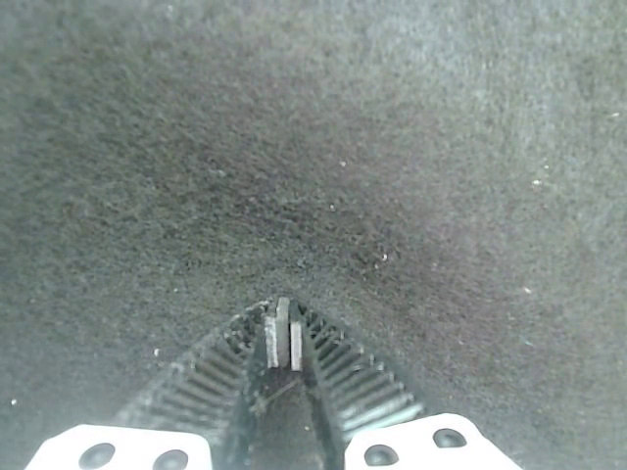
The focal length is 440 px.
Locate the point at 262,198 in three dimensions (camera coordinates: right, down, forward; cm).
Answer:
(-1.4, -1.0, 13.9)

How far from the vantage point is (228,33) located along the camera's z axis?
0.121 meters

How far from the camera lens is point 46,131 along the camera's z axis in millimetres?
133

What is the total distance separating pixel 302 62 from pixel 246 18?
18 mm

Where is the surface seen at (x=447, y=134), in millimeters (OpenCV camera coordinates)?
(40, -27, 129)

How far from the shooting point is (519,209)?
0.136 meters

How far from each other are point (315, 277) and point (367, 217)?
2.6cm

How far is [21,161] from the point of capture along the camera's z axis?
5.33 inches

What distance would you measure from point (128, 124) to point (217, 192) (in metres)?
0.032

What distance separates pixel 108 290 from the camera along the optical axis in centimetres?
14.7

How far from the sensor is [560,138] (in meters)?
0.129

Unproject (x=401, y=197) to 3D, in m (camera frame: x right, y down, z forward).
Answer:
(0.029, -0.010, 0.137)

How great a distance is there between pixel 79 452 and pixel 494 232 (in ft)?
0.405

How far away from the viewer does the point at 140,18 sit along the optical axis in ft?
0.393

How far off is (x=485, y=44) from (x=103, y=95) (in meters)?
0.107

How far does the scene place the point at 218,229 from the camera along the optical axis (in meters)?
0.143

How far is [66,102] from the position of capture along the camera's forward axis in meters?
0.129

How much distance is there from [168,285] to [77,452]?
62 millimetres
